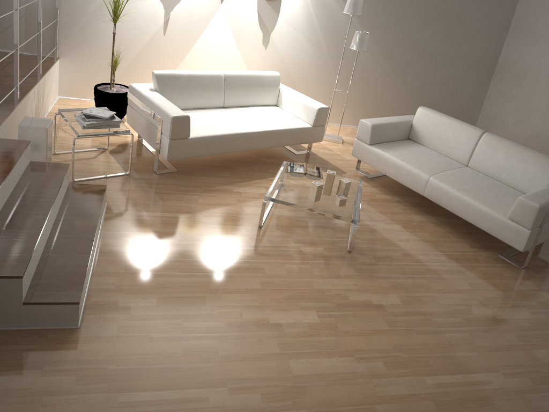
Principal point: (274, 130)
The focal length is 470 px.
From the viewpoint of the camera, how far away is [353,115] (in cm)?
619

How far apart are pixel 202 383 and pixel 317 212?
4.90 ft

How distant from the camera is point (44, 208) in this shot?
2686 mm

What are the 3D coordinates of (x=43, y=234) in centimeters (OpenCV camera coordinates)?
(-125, 56, 254)

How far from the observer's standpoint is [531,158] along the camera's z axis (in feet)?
13.1

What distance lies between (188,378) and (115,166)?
87.7 inches

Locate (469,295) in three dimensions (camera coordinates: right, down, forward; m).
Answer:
(1.31, 1.11, 3.15)

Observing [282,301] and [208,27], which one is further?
[208,27]

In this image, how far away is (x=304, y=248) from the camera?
10.9 ft

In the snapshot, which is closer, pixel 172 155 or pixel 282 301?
pixel 282 301

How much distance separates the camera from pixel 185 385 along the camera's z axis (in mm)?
2121

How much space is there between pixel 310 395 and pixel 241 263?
998 mm

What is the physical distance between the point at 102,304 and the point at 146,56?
3396 mm

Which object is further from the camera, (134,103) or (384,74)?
(384,74)

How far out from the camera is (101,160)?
403cm

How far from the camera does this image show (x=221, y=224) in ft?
11.2

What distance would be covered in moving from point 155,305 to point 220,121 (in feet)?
6.69

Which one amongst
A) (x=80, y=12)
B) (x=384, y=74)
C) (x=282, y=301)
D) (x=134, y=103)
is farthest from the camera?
(x=384, y=74)

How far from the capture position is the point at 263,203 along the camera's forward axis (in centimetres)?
341

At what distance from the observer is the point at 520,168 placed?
13.2 ft

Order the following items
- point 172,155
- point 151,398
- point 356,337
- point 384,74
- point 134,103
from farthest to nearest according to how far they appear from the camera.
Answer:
point 384,74
point 134,103
point 172,155
point 356,337
point 151,398

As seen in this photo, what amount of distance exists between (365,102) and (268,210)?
2.91m

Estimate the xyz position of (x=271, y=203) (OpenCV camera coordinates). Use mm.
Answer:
(-24, 591, 3848)
